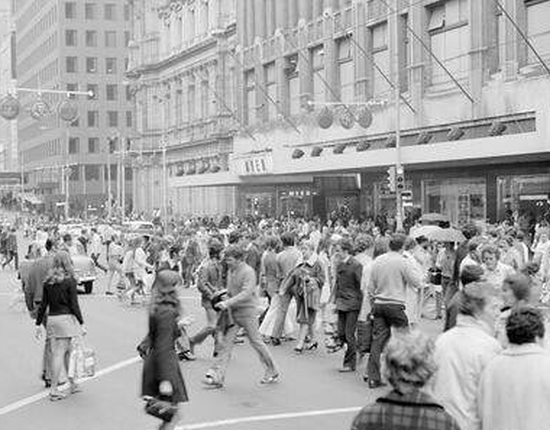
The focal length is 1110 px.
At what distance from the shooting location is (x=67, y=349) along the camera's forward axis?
46.7 ft

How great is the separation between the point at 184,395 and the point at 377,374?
452 centimetres

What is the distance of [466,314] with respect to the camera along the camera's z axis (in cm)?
695

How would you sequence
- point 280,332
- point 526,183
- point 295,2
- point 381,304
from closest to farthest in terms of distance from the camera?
point 381,304, point 280,332, point 526,183, point 295,2

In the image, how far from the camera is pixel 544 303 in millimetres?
20586

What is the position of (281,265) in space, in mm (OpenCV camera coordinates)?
(105, 813, 17867)

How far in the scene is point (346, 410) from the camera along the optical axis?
12.5 meters

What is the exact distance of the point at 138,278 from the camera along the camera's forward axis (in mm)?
27240

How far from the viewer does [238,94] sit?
69761 millimetres

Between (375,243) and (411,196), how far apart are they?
3243 cm

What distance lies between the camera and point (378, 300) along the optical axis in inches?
522

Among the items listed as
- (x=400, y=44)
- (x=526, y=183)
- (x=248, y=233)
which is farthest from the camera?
(x=400, y=44)

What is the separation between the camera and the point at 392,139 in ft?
158

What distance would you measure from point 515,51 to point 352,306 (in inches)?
1022

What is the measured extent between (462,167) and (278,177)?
1858cm

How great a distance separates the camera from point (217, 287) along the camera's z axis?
63.7 ft

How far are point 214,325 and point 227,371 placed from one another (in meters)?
0.74

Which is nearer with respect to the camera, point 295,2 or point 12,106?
point 12,106

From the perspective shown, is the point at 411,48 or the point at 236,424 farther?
the point at 411,48

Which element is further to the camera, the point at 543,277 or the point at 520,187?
the point at 520,187

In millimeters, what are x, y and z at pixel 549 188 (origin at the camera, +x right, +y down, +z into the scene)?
(9520, -904, 38360)

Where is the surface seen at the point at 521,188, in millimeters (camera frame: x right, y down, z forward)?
(8933, -943, 40034)

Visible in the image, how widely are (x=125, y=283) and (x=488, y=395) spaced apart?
79.8 feet
